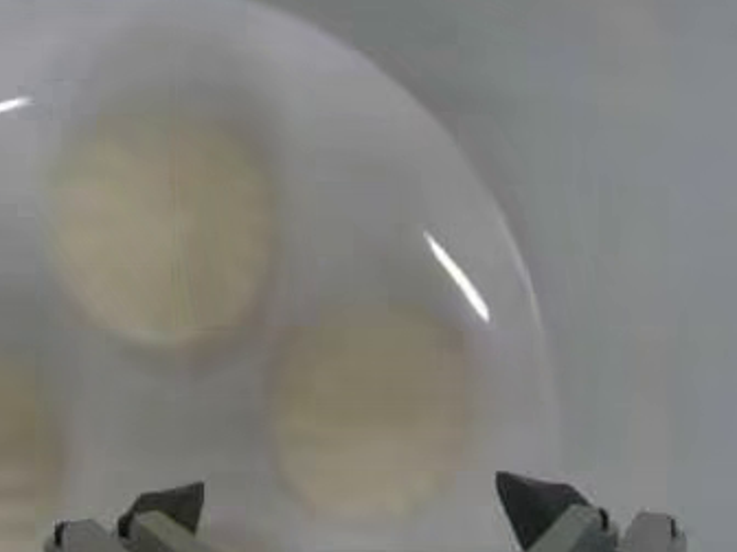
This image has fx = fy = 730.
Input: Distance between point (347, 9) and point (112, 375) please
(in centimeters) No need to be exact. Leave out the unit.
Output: 18
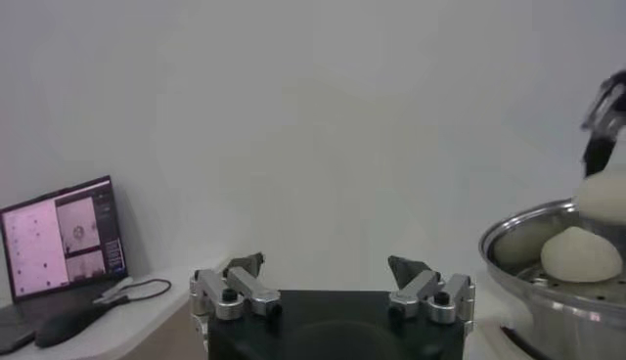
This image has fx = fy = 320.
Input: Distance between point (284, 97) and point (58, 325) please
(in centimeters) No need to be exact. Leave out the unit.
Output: 55
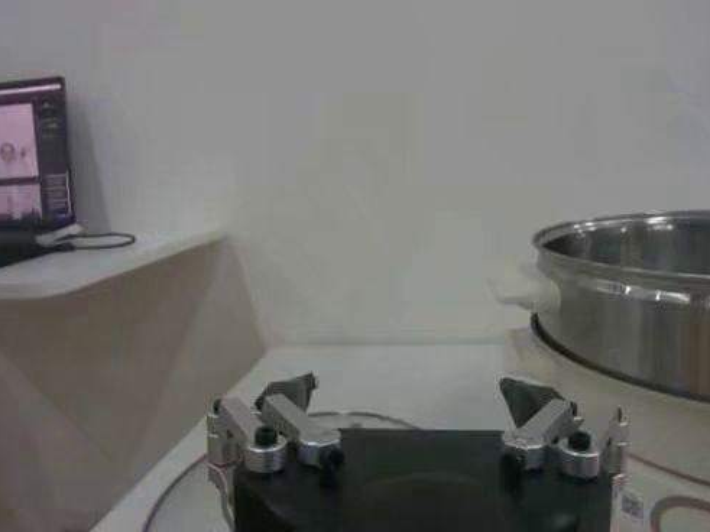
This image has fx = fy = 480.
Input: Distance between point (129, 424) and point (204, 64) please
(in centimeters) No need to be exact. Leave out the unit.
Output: 68
